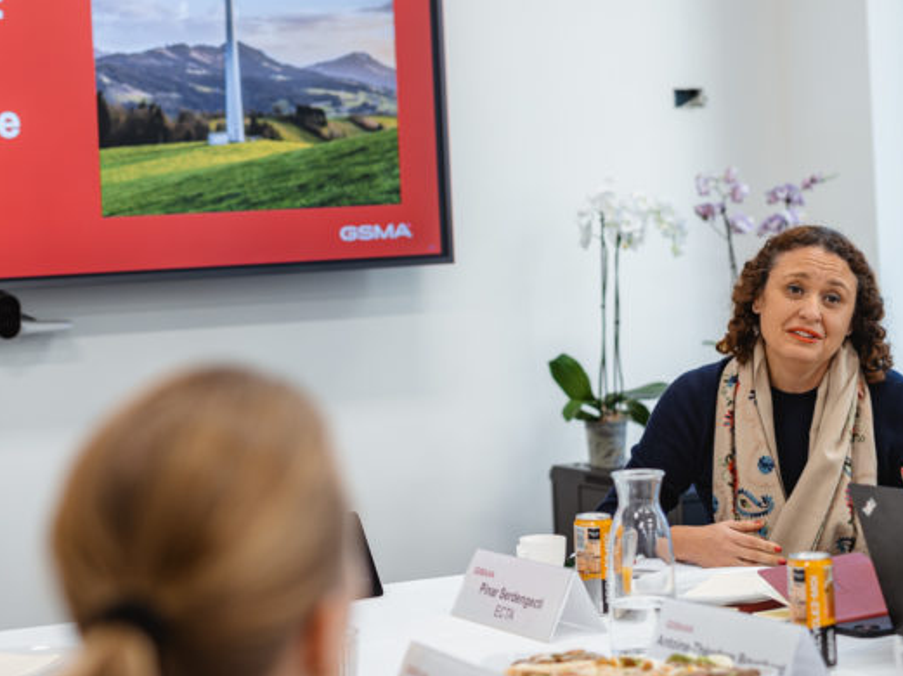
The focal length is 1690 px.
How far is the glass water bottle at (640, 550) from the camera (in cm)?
265.0
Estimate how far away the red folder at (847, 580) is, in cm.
246.3
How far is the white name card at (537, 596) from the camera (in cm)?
265.8
